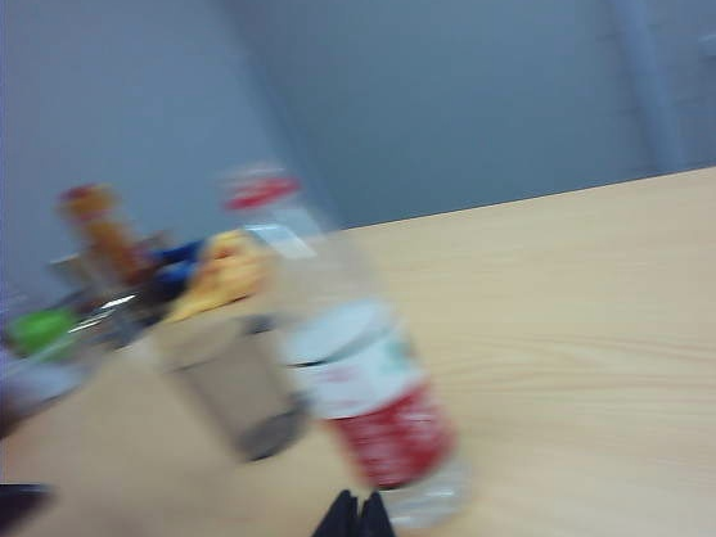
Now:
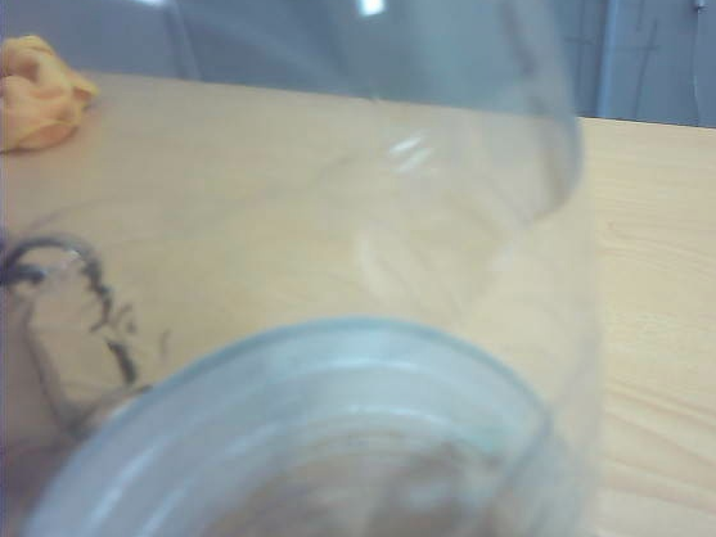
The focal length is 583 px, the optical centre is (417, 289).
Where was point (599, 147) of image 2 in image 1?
[578, 208]
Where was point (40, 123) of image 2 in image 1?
[250, 280]
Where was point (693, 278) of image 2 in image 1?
[605, 273]
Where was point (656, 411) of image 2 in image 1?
[562, 340]
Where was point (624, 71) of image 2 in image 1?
[682, 121]
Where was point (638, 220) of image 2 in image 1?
[586, 249]
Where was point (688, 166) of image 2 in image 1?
[630, 207]
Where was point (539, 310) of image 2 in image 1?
[518, 310]
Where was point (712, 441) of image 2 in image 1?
[584, 346]
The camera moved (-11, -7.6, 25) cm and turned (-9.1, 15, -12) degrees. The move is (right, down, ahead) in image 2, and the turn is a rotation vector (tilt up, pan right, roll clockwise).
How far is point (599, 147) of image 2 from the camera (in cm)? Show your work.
In image 1: (578, 208)
Lens distortion: small
Corrected for the turn = (578, 208) rotated by (9.1, -15, 12) degrees = (447, 136)
Shift in x = 447 - 599 = -152 px
Pixels from centre = 447 - 417 = 30 px
Depth = (focal length * move right - pixels from centre * move ahead) / shift = (583 * (-11) - 30 * 25) / (-152) = (-6413 - 750) / (-152) = -7163 / (-152) = 47.1 cm
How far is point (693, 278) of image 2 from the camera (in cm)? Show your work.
In image 1: (605, 273)
Lens distortion: small
Corrected for the turn = (605, 273) rotated by (9.1, -15, 12) degrees = (457, 205)
Shift in x = 457 - 693 = -236 px
Pixels from centre = 457 - 417 = 40 px
Depth = (focal length * move right - pixels from centre * move ahead) / shift = (583 * (-11) - 40 * 25) / (-236) = (-6413 - 1000) / (-236) = -7413 / (-236) = 31.4 cm
